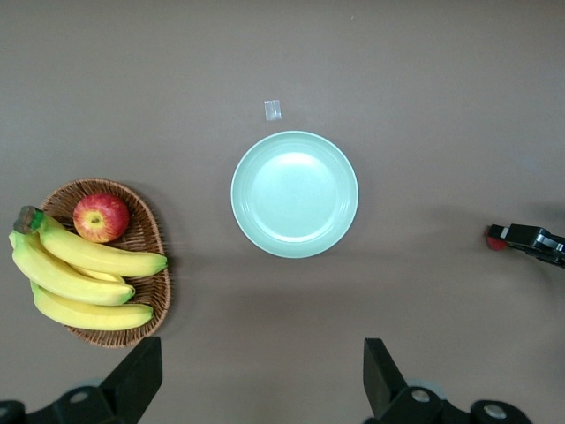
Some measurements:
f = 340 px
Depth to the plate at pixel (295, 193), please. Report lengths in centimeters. 55.1 cm from the camera.
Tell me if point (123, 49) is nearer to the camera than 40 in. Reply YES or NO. YES
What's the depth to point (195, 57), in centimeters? Looks like 53.3 cm.
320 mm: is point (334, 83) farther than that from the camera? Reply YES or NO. YES
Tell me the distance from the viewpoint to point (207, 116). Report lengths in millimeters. It's roughly 543 mm from the lens.
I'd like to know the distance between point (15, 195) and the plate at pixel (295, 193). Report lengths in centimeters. It's about 46.6 cm.
